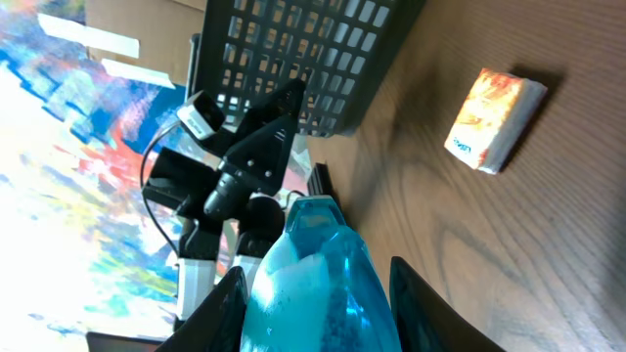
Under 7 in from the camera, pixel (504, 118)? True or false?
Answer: false
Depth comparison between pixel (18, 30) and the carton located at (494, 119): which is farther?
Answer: pixel (18, 30)
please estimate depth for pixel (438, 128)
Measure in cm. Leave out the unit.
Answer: 34.2
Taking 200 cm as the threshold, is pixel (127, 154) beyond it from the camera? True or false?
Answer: false
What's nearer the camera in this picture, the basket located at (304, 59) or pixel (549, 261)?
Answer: pixel (549, 261)
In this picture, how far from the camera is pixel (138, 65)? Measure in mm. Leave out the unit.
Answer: 855
